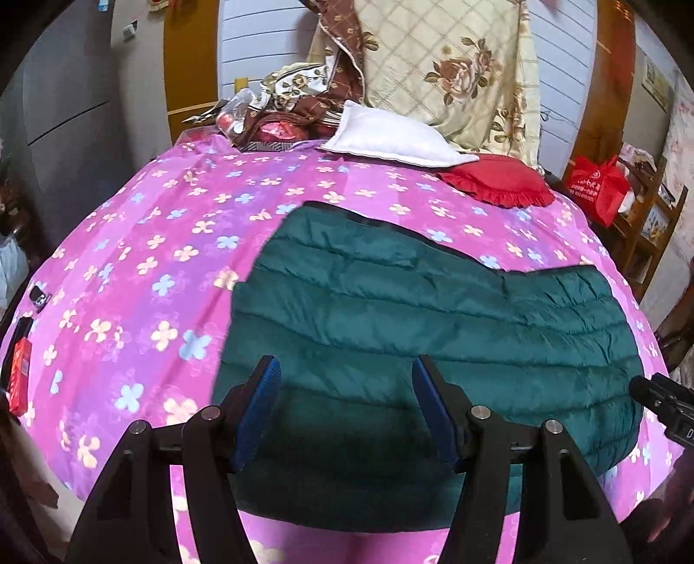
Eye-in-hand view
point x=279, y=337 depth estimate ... 17.7 cm
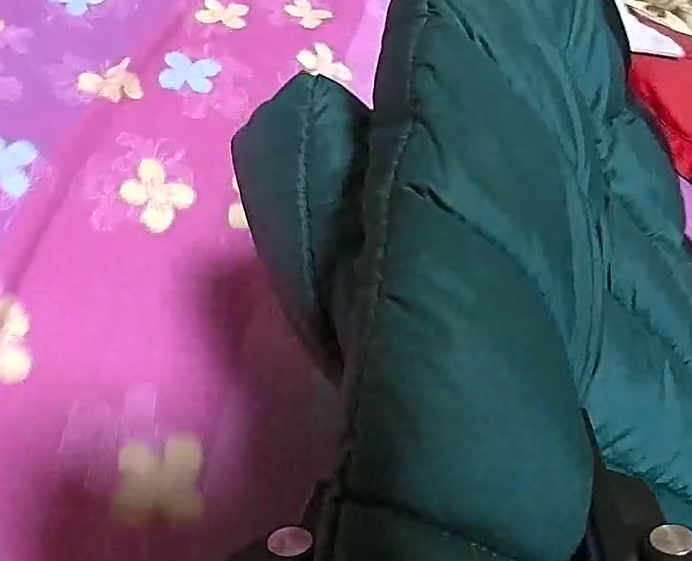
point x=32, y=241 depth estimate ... 24.0 cm
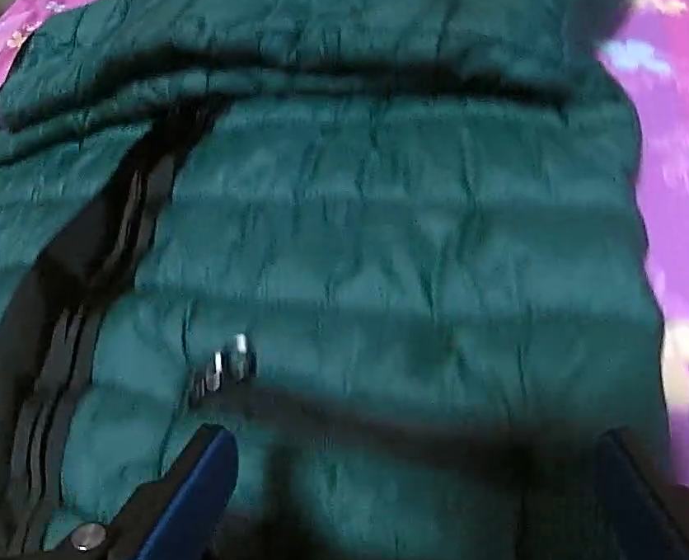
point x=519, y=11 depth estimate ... 18.0 cm
